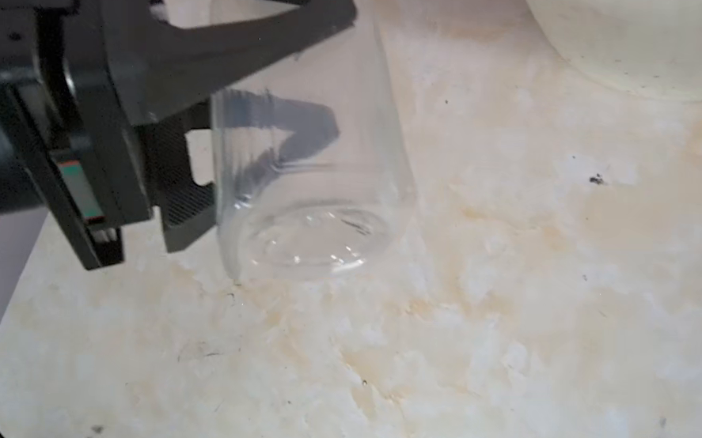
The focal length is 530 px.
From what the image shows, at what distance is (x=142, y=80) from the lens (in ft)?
0.445

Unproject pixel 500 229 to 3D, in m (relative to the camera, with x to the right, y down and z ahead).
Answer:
(0.103, 0.006, 0.361)

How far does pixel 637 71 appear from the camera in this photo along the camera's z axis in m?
0.291

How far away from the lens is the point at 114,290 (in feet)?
1.762

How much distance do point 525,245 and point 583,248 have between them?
3.7 cm

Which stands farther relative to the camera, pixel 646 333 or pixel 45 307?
pixel 45 307

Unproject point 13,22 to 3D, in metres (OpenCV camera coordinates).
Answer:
(-0.080, -0.044, 0.128)

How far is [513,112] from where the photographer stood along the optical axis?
0.371m

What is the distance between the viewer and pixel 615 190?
329 mm

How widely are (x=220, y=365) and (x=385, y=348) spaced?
0.500ft

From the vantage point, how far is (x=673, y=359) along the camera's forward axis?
30.0 centimetres

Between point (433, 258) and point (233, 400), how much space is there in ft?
0.648

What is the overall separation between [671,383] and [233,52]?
29.1 cm

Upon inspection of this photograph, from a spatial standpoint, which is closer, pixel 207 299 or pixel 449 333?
pixel 449 333

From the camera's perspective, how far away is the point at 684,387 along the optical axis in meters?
0.295

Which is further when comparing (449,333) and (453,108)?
(453,108)

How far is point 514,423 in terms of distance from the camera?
33.7 cm

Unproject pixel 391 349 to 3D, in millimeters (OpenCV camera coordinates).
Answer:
(29, 85, 385)

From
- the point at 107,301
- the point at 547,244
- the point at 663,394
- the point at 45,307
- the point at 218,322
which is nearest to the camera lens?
the point at 663,394

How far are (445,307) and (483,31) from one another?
0.196 m

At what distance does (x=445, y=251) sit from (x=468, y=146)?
0.242 ft

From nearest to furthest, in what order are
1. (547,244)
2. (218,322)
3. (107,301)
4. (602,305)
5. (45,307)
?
(602,305) < (547,244) < (218,322) < (107,301) < (45,307)

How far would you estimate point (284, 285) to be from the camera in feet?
1.442
